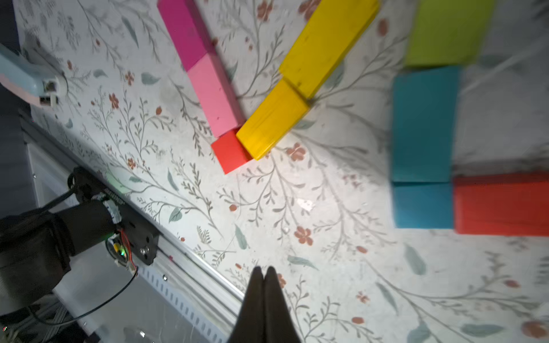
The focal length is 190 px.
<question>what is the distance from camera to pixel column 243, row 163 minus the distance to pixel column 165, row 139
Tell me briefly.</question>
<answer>Close to -0.054 m.</answer>
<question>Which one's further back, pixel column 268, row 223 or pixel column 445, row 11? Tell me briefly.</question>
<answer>That's pixel column 268, row 223.</answer>
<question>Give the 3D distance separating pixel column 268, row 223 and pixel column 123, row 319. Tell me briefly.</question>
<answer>Best guess: 0.462 m.</answer>
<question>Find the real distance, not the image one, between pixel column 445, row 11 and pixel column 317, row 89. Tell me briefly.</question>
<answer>Best guess: 0.070 m.</answer>
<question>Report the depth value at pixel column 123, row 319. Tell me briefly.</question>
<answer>About 0.417 m.</answer>
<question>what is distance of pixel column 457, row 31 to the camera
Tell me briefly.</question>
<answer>I'd estimate 0.096 m.</answer>
